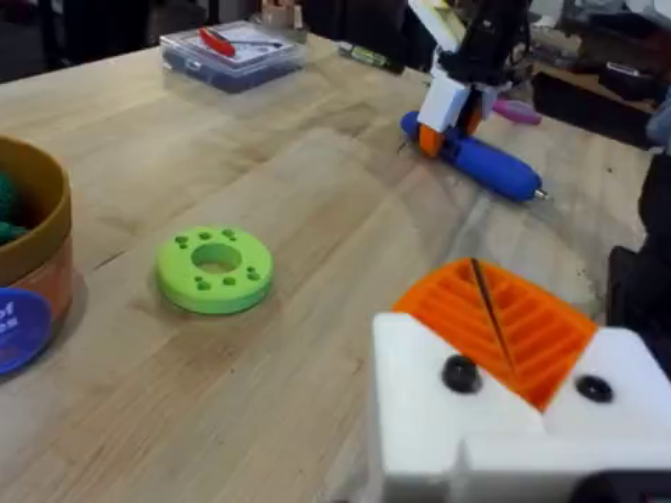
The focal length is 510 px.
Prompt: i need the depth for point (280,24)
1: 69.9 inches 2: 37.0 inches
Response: 2

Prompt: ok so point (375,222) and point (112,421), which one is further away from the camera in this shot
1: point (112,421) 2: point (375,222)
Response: 2

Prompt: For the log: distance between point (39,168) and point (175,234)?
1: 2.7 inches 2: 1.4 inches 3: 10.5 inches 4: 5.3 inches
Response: 4

